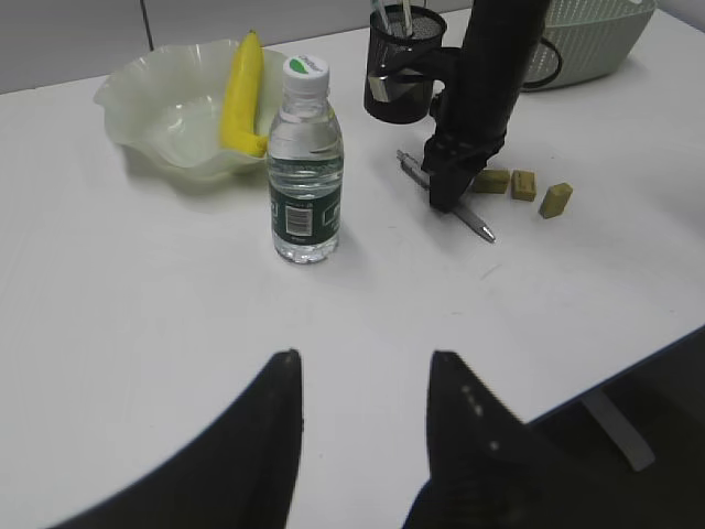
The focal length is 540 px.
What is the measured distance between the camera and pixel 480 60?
15.71 inches

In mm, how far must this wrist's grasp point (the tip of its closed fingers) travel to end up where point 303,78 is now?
271

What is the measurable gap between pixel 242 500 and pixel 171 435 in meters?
0.324

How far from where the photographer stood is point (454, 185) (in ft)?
1.578

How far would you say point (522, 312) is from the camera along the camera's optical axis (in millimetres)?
446

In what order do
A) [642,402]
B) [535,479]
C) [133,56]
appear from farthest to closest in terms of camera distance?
[642,402] > [133,56] > [535,479]

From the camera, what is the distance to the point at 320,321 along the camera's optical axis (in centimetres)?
42.7

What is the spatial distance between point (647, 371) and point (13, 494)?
1259mm

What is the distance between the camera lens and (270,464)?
8.6 cm

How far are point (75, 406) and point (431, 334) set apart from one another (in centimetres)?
25.8

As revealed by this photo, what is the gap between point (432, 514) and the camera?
1.106 ft

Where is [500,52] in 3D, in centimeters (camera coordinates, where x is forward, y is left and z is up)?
(38.9, -10.6, 13.7)

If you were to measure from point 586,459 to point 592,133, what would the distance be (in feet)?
2.441

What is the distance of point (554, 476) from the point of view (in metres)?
0.073

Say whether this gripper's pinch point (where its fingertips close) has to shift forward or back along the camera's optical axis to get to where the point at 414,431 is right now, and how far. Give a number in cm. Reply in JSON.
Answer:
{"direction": "forward", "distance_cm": 25.1}

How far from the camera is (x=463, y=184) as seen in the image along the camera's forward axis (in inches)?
18.95

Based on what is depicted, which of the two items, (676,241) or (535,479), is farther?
(676,241)

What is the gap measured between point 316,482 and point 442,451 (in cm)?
26.7

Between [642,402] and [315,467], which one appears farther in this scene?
[642,402]

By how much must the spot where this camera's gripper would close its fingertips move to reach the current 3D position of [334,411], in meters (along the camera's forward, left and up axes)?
(0.256, 0.015, -0.081)

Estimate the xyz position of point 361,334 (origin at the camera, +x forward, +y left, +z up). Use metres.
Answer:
(0.422, -0.007, -0.070)

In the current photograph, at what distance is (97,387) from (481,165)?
346 millimetres

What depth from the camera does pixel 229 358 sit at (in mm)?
400

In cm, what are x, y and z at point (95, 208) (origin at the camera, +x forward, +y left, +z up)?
(49.8, 23.5, 3.2)

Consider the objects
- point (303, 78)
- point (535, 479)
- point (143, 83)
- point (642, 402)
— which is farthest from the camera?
point (642, 402)

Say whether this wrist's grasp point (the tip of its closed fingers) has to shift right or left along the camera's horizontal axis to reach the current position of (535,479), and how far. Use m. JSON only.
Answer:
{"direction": "right", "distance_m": 0.021}
